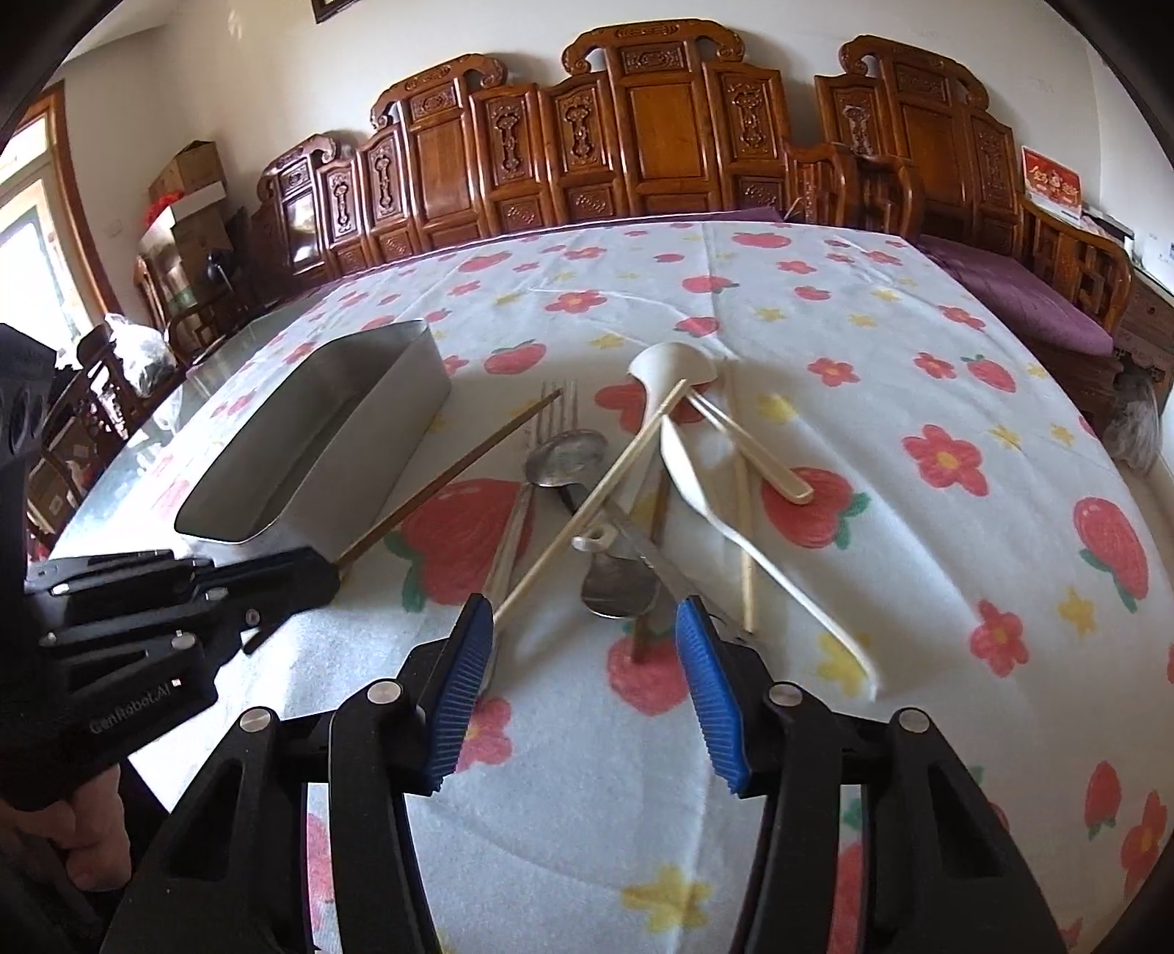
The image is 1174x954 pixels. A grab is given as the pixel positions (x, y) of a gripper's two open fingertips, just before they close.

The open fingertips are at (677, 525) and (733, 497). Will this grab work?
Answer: Yes

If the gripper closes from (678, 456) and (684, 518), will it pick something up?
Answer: No

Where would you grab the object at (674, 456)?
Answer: [[649, 516], [718, 470]]

